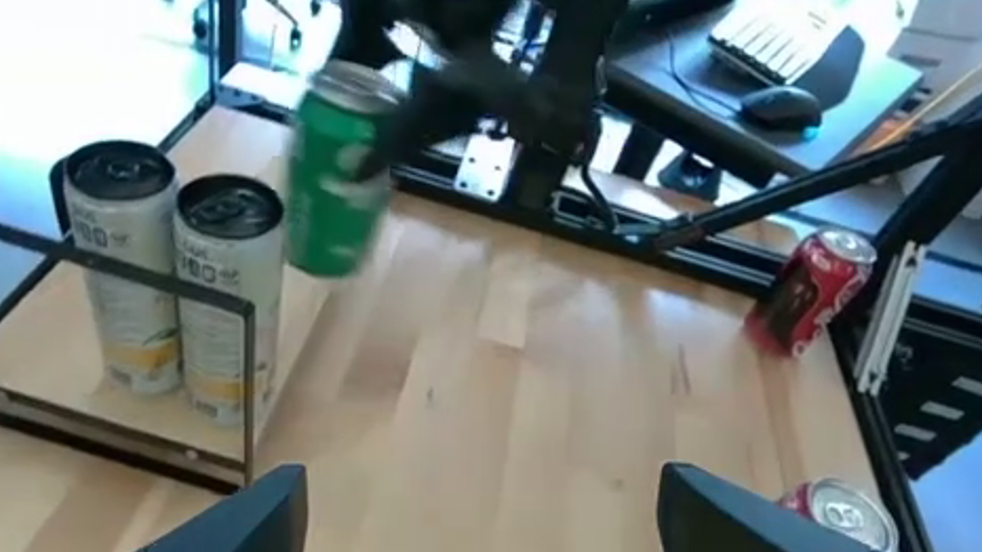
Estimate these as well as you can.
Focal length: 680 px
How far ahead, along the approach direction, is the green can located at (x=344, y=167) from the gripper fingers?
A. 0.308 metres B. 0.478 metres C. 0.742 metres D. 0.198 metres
A

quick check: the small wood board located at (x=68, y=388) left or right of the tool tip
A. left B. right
A

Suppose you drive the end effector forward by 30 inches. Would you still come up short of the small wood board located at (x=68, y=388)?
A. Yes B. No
B

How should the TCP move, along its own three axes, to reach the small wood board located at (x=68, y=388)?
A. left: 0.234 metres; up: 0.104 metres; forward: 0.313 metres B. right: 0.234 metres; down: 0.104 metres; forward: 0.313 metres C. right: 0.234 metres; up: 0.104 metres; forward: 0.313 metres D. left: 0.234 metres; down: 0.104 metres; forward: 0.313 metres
D

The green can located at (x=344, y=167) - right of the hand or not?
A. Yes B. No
B

